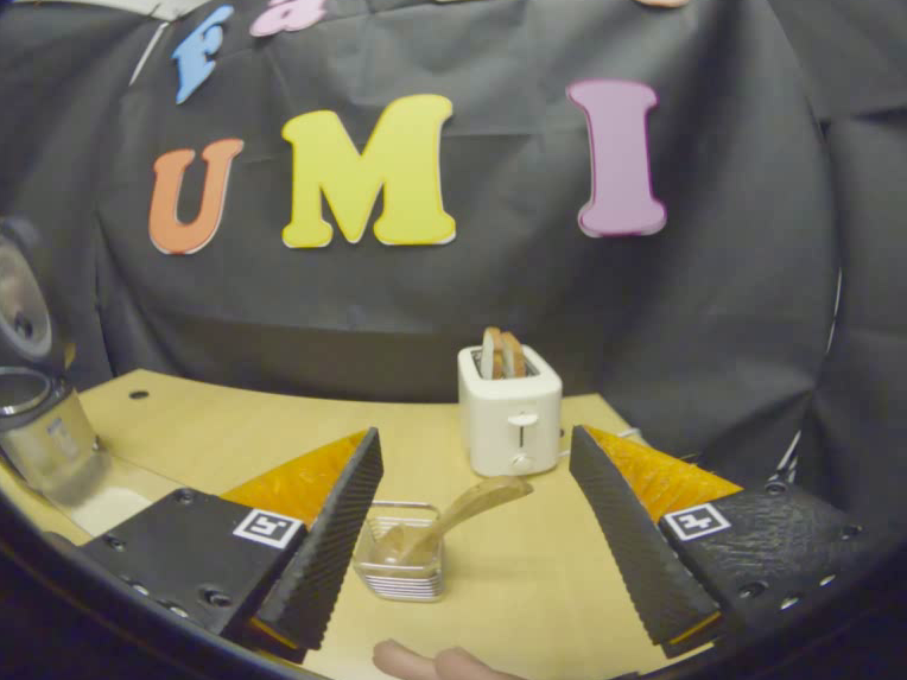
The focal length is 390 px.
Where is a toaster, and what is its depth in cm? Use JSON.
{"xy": [509, 411], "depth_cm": 45.8}
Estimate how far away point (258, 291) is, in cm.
74.7
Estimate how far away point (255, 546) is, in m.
0.056
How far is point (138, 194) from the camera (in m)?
0.767
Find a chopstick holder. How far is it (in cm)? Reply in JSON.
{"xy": [401, 552], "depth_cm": 24.0}
